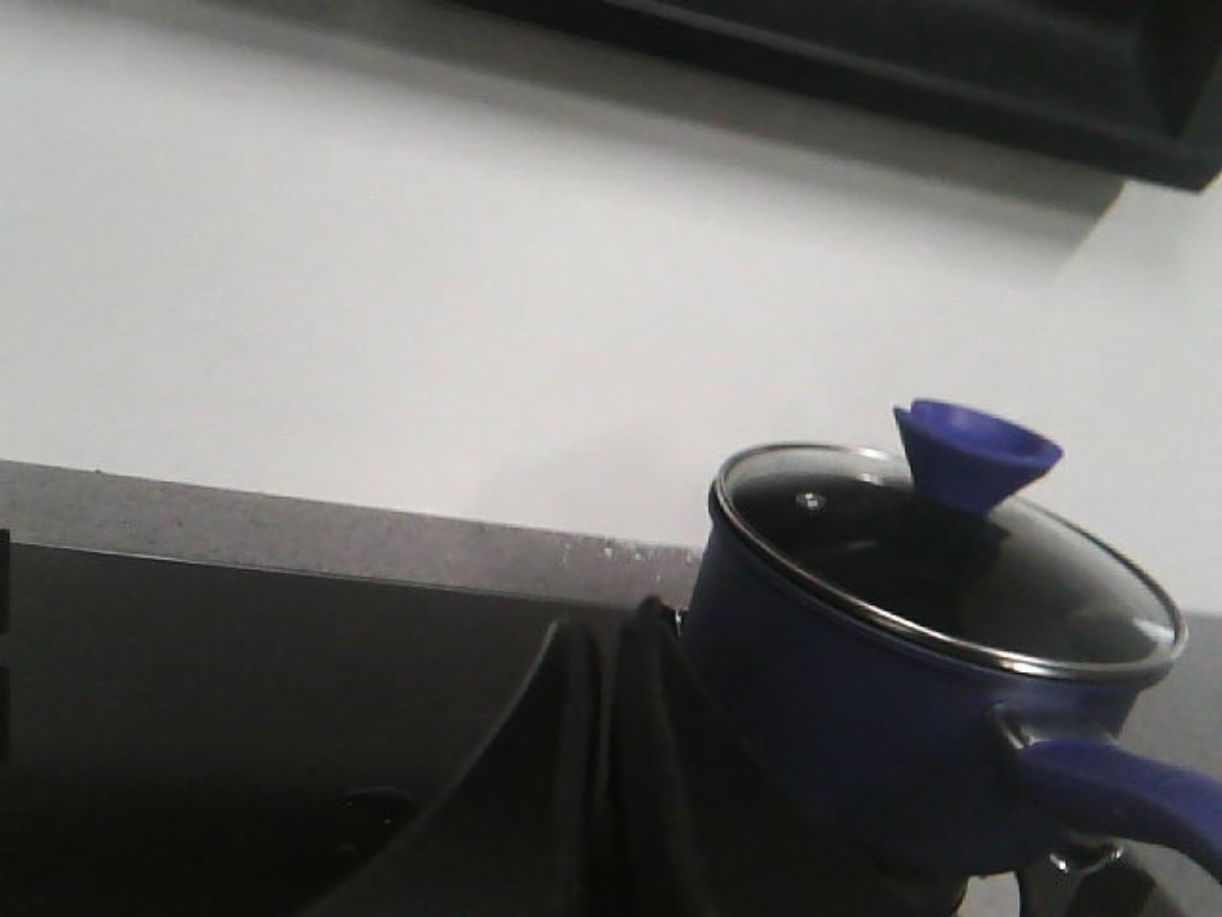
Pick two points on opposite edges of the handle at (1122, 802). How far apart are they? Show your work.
True size ≈ 2.2 cm
Endpoints: (1110, 837), (1139, 756)
Apparent size = √((1139 - 1110)² + (837 - 756)²) = 86 px
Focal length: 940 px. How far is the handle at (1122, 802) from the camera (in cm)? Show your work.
Distance = focal length × true size / apparent size = 940 × 2.2 / 86 = 24.0 cm
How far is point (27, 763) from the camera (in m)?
0.36
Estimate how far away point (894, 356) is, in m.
0.61
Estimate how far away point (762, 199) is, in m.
0.57
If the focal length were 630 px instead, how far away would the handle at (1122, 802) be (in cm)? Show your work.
Distance = focal length × true size / apparent size = 630 × 2.2 / 86 = 16.1 cm
